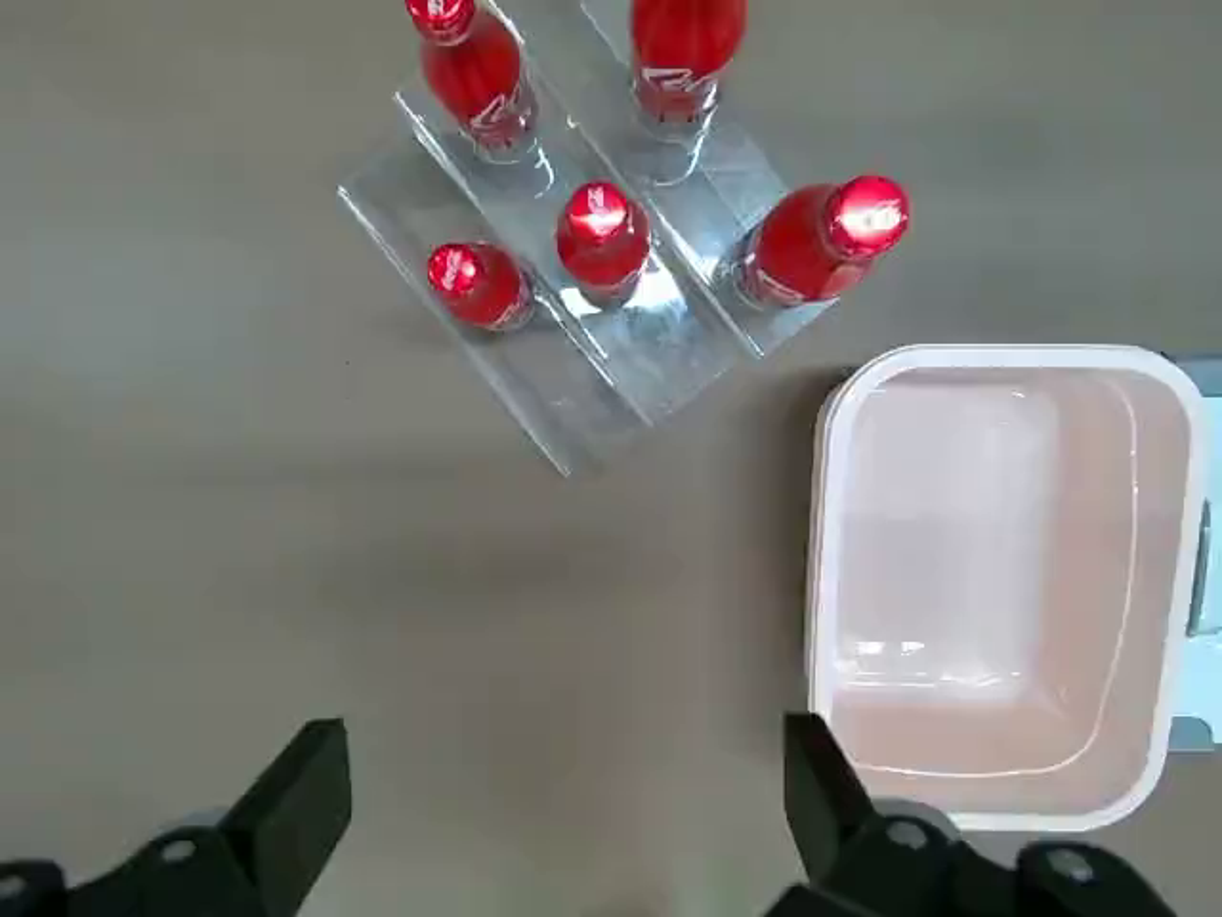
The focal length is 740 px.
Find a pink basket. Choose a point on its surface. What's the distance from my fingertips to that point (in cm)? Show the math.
Where the fingertips would meet: at (572, 720), depth ≈ 15.6 cm
Pink basket: at (833, 554), depth ≈ 48.2 cm
Forward = object depth − fingertip depth = 48.2 − 15.6 = 32.6 cm
Right of the fingertips ≈ 15.2 cm
Down from the fingertips ≈ 0.6 cm
Total distance = √(forward² + right² + down²) = √(32.6² + 15.2² + 0.6²) = 36.0 cm
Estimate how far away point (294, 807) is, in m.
0.115
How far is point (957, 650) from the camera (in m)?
0.628
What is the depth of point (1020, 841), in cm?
64.3
